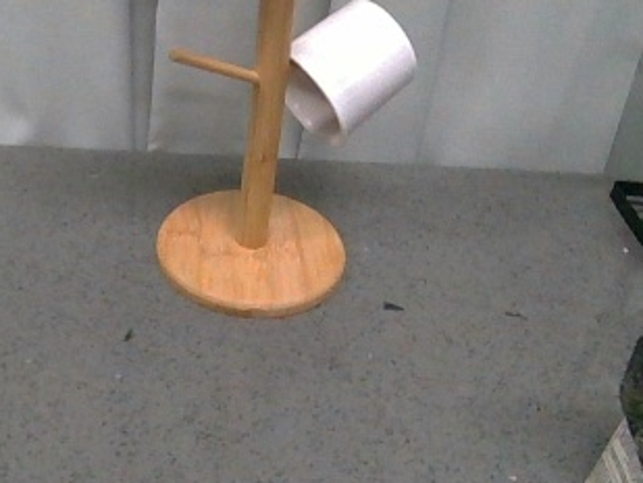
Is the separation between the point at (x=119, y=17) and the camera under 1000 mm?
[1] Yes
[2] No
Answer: [1] Yes
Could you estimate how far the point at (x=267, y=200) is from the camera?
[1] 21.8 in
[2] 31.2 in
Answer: [1] 21.8 in
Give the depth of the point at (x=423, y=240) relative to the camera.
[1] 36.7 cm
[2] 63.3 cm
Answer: [2] 63.3 cm
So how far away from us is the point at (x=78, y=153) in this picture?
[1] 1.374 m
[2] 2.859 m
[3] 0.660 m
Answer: [3] 0.660 m
